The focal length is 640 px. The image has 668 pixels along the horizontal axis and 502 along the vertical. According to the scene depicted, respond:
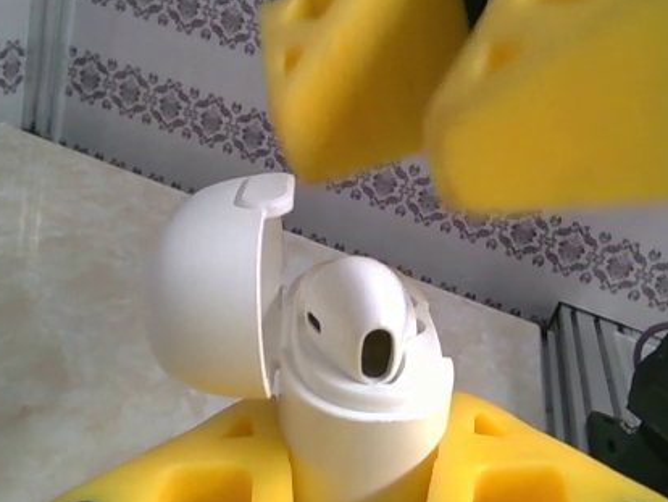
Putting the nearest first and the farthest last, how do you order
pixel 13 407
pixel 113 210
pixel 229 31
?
pixel 13 407
pixel 113 210
pixel 229 31

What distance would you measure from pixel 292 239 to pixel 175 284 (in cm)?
67.6

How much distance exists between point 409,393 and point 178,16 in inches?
31.20

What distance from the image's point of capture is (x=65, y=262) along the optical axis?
0.585m

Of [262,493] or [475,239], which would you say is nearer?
[262,493]

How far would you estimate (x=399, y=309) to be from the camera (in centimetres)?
7.3

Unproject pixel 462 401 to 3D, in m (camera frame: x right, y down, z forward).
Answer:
(0.017, 0.020, 0.087)

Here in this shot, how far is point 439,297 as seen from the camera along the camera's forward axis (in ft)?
2.344

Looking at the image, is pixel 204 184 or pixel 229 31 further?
pixel 204 184

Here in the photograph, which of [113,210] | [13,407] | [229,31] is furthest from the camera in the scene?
[229,31]

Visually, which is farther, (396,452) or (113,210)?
(113,210)

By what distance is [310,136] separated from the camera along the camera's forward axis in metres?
0.103

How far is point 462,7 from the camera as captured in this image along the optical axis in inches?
5.07

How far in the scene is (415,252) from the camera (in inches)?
31.73

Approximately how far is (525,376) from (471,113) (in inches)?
23.07

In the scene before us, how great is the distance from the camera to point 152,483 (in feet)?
0.228

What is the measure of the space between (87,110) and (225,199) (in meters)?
0.864

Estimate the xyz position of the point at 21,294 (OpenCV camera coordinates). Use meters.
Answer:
(-0.256, 0.035, 0.531)

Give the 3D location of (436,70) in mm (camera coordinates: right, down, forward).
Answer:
(21, -37, 126)

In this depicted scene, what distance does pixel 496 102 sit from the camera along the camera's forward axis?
2.98 inches

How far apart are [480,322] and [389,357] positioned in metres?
0.639

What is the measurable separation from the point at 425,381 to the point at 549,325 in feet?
2.506

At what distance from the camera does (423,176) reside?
30.12 inches
